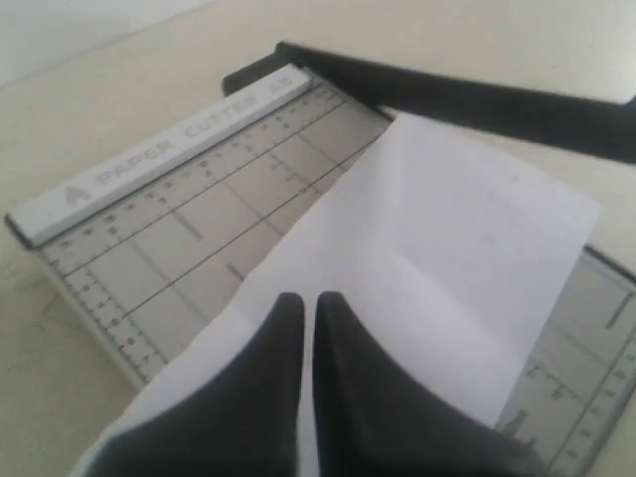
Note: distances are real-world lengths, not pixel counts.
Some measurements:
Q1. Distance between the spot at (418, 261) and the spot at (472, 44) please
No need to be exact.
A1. 24 cm

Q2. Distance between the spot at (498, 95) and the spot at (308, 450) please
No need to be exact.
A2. 16 cm

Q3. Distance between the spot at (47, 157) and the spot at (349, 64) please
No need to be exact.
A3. 18 cm

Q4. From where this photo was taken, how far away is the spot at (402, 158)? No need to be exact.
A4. 24 cm

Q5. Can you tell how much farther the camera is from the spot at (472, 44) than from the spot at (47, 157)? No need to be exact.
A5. 10 cm

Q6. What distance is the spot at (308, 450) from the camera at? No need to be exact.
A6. 16 cm

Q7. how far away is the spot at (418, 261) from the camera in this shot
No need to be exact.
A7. 21 cm

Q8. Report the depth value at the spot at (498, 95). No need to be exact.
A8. 21 cm

